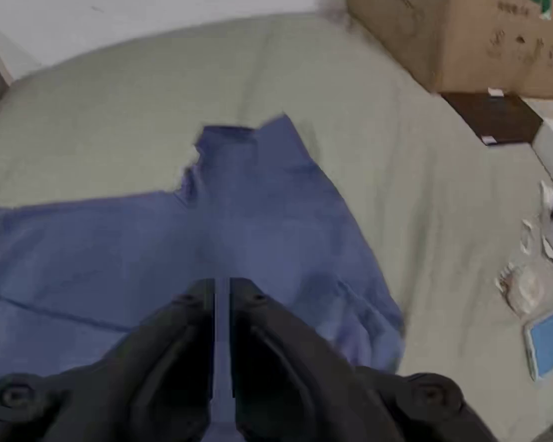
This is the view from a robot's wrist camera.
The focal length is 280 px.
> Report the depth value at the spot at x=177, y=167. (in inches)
About 15.9 in.
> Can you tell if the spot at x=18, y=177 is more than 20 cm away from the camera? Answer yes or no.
Yes.
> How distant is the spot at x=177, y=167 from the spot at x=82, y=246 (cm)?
Best guess: 18.4 cm.
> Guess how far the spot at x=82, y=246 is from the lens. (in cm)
Approximately 32.2 cm.
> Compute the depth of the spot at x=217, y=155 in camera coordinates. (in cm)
I'd estimate 39.5 cm.
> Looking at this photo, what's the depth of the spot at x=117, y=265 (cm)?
Its depth is about 31.0 cm.
